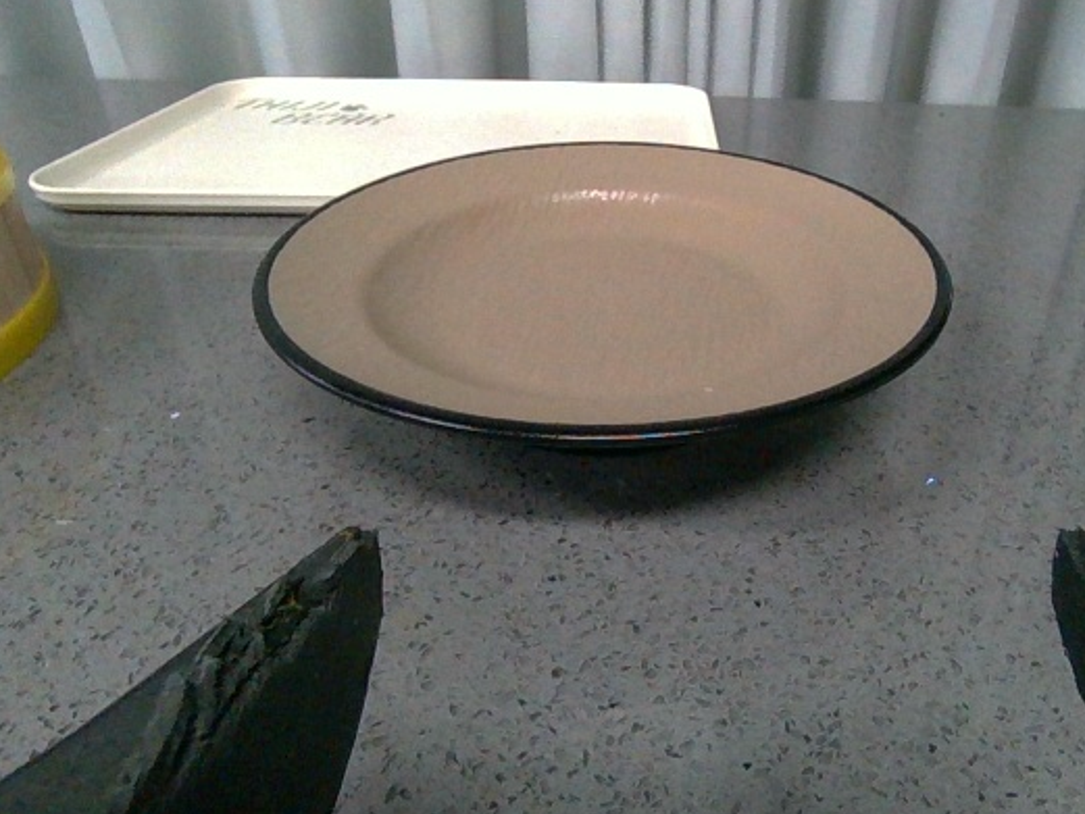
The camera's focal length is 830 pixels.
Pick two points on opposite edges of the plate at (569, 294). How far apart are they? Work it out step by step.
Physical span ≈ 21.1 cm
Edge pixels: (255, 294), (950, 294)
Apparent span = 950 − 255 = 695 px
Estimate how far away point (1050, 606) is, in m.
0.21
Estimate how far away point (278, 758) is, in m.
0.08
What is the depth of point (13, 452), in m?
0.27
